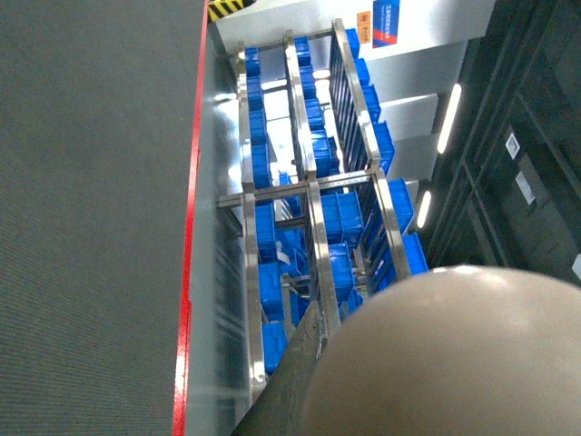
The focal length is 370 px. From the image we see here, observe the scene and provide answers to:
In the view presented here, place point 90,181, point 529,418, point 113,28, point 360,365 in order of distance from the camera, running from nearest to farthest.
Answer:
point 529,418
point 360,365
point 90,181
point 113,28

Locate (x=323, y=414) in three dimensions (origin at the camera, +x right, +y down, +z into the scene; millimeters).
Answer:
(6, 43, 82)

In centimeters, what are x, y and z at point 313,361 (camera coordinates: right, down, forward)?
(0.4, 3.7, 9.8)

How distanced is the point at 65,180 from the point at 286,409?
0.852 ft

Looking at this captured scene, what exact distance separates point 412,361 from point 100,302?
10.56 inches

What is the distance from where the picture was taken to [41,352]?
21.6cm

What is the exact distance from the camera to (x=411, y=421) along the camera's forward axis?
70 mm

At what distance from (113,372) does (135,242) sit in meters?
0.117

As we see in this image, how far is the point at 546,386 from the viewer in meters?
0.063

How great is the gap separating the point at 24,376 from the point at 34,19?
0.823 ft

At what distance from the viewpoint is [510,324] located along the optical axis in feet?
0.238

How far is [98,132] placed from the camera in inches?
12.48

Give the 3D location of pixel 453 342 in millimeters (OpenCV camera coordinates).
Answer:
(32, 24, 74)

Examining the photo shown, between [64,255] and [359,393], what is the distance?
0.805ft

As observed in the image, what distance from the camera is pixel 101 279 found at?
0.925 feet

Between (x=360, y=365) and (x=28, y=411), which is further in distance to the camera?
(x=28, y=411)

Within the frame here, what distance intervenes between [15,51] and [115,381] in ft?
0.806

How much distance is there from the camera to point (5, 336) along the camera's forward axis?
0.197 meters

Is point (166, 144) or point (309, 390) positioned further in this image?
point (166, 144)

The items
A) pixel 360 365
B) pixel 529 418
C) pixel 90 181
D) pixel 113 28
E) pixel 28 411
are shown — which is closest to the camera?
pixel 529 418

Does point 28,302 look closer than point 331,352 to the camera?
No

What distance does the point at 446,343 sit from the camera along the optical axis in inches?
2.94

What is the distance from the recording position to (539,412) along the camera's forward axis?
62 millimetres
